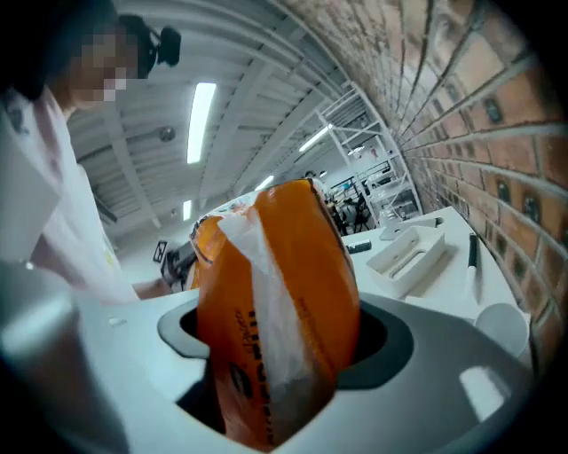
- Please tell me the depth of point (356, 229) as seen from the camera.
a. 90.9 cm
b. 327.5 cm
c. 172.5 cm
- c.
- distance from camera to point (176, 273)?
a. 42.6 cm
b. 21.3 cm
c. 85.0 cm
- b.
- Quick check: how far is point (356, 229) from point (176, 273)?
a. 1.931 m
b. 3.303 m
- a.
